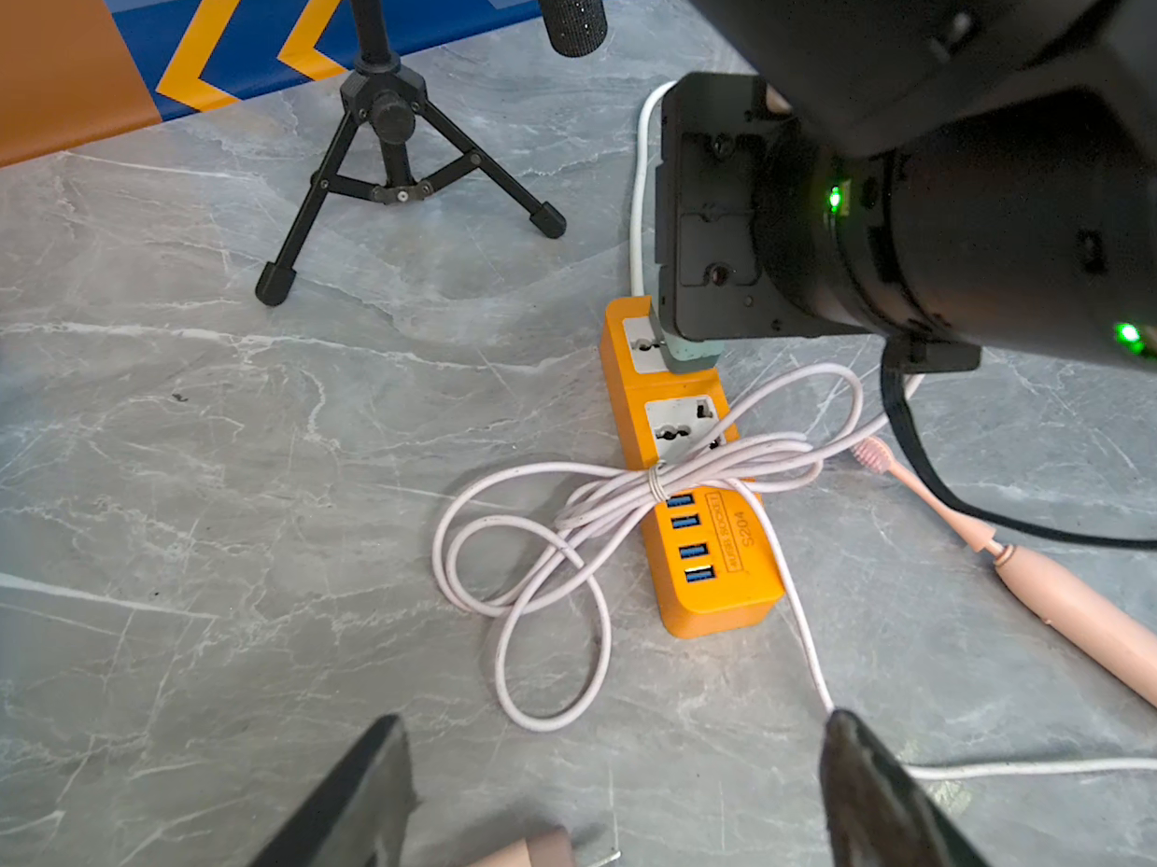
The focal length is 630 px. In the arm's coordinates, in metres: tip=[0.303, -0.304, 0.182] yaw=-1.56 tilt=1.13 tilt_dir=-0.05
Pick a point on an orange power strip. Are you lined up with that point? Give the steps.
Orange power strip: pixel (716, 577)
Spot straight below the gripper: (563, 830)
Offset right in the image ~ 0.058 m
Offset up in the image ~ 0.080 m
Image right, in the arm's axes = (cos(yaw), sin(yaw)) = (cos(-1.56), sin(-1.56)) = (0.011, -1.000)
Image up, in the arm's axes = (-sin(yaw), cos(yaw)) = (1.000, 0.011)
Move = offset right * image right + offset up * image up = 0.058 * (0.011, -1.000) + 0.080 * (1.000, 0.011) = (0.081, -0.057) m
New position = tip + move = (0.303, -0.304) + (0.081, -0.057) = (0.384, -0.361) m
Length of the move = sqrt(0.081**2 + (-0.057)**2) = 0.099 m
Lined up (within 0.02 m)? 0.099 >= 0.02, so no
